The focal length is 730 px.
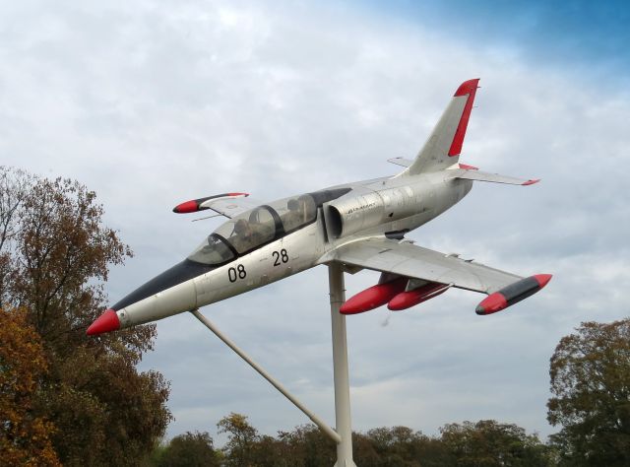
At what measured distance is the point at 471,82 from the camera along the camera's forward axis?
22359 millimetres

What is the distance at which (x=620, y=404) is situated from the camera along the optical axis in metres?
40.1

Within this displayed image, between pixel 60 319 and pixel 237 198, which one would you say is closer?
pixel 237 198

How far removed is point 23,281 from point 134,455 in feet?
24.9

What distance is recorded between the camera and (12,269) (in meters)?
26.7

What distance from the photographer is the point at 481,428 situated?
2133 inches

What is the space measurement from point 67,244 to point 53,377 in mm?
4913

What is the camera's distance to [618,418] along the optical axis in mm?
40688

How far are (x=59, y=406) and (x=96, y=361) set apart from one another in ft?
8.52

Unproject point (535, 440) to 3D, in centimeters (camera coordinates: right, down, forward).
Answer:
(1619, 1518, 5353)

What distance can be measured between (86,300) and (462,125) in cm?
1528

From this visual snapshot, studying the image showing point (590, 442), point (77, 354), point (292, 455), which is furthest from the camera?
point (292, 455)

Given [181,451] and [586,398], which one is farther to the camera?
[181,451]

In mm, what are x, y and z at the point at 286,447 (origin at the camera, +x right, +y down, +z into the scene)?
(-1995, 15223, 51969)

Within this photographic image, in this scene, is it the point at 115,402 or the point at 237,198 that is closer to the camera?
the point at 237,198

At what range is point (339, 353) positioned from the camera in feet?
58.2

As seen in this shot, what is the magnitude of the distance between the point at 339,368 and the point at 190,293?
4942mm

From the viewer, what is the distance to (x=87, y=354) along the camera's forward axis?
84.7 ft

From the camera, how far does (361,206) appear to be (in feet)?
57.6

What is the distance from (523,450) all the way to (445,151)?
37.2 meters

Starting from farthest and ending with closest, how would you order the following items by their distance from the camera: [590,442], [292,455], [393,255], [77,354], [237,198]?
[292,455] → [590,442] → [77,354] → [237,198] → [393,255]

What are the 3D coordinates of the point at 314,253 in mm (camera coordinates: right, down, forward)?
(-11, 462, 16719)

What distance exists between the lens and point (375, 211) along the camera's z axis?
17906 mm
